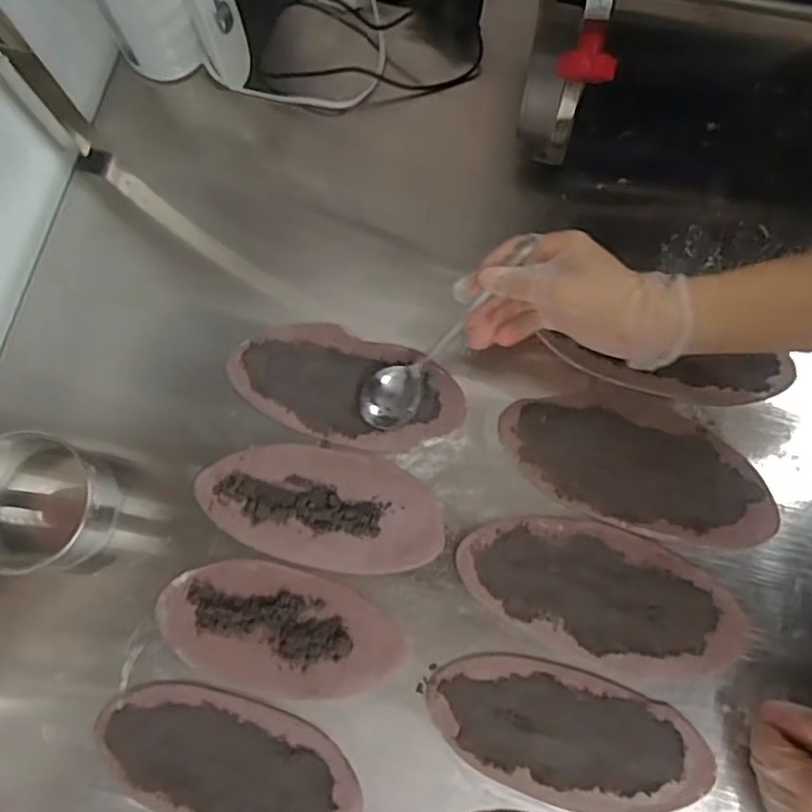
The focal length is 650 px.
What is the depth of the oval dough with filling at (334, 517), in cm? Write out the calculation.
Edge pixels: (193, 486), (445, 533)
Real span: about 19.1 cm
Apparent span = sqrt((445 - 193)^2 + (533 - 486)^2) = 256 px
Depth = focal length * real span / apparent span = 650 * 19.1 / 256 = 48.5 cm
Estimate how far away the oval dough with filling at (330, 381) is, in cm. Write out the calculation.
Edge pixels: (233, 352), (463, 424)
Real span: about 18.9 cm
Apparent span = sqrt((463 - 233)^2 + (424 - 352)^2) = 241 px
Depth = focal length * real span / apparent span = 650 * 18.9 / 241 = 51.0 cm
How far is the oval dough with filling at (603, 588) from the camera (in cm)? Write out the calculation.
Edge pixels: (476, 528), (735, 661)
Real span: about 20.9 cm
Apparent span = sqrt((735 - 476)^2 + (661 - 528)^2) = 291 px
Depth = focal length * real span / apparent span = 650 * 20.9 / 291 = 46.7 cm
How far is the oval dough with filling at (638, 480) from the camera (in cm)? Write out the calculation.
Edge pixels: (499, 416), (779, 517)
Real span: about 22.3 cm
Apparent span = sqrt((779 - 499)^2 + (517 - 416)^2) = 298 px
Depth = focal length * real span / apparent span = 650 * 22.3 / 298 = 48.6 cm
